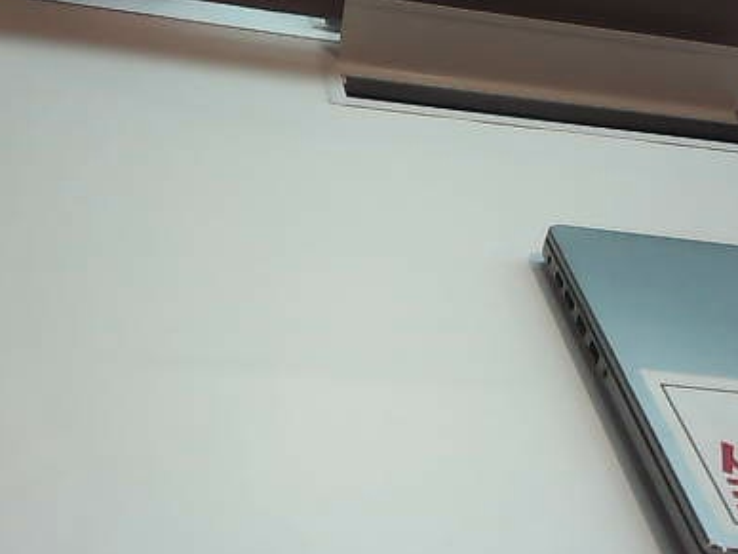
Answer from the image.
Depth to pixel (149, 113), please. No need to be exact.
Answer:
57cm
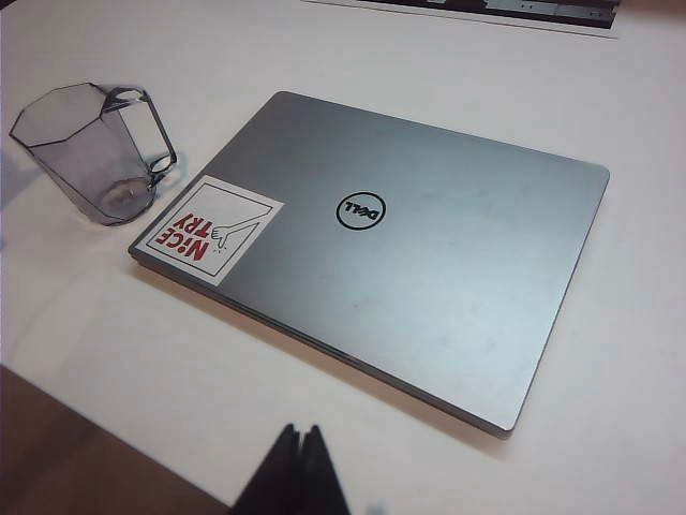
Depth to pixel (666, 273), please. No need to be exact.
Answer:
34cm
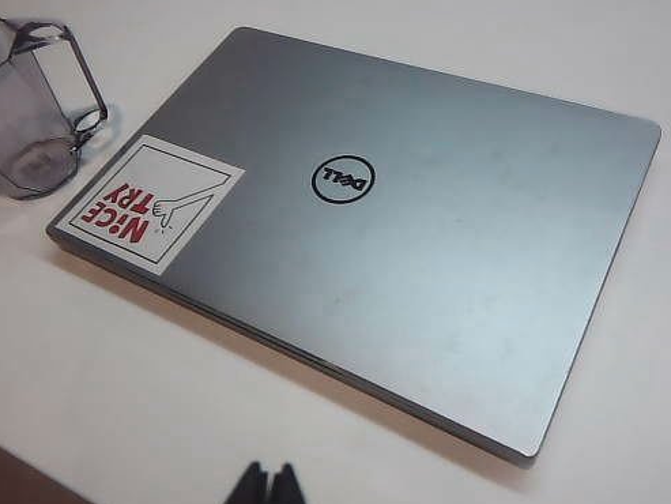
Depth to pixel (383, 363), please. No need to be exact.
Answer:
32cm
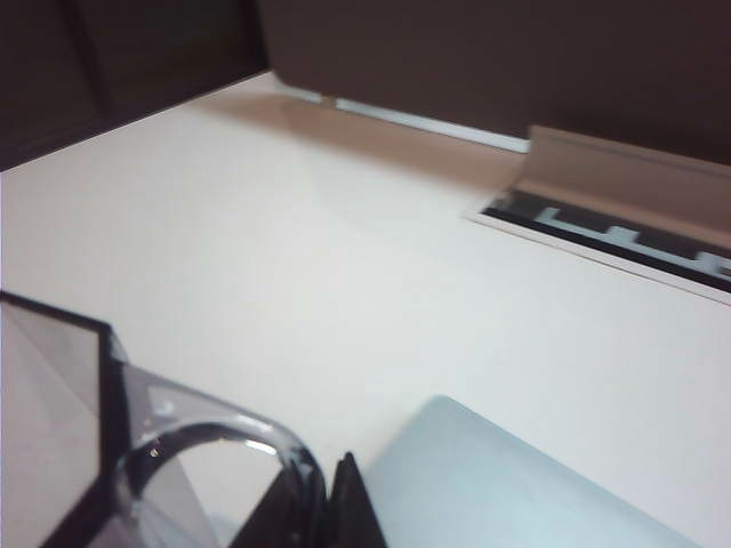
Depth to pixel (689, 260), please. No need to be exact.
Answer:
42cm
